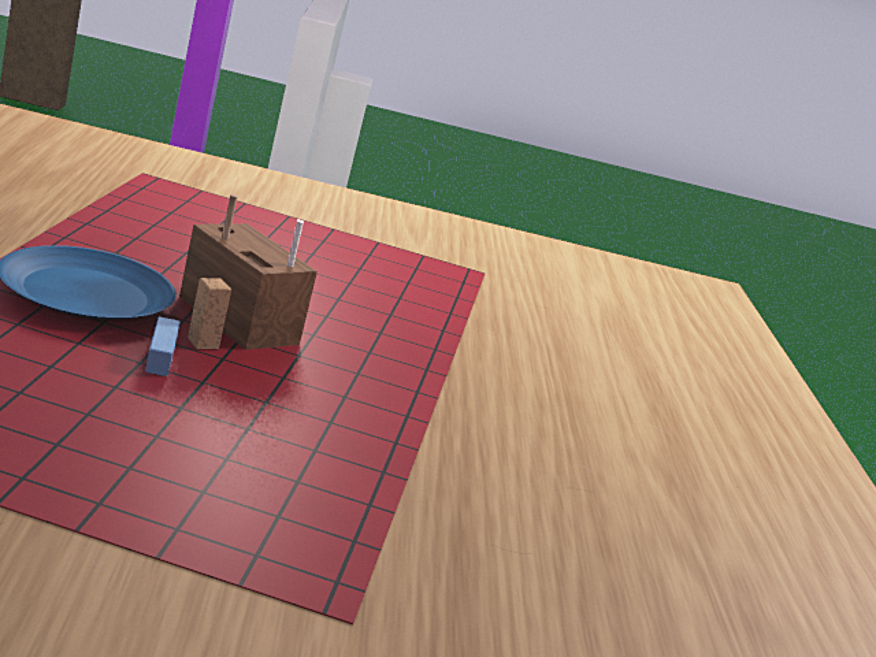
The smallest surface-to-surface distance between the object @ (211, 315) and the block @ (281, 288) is 20mm.
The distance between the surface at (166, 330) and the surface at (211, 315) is 39mm.
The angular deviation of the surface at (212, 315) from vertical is 0°.
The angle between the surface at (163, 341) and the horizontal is 0°.
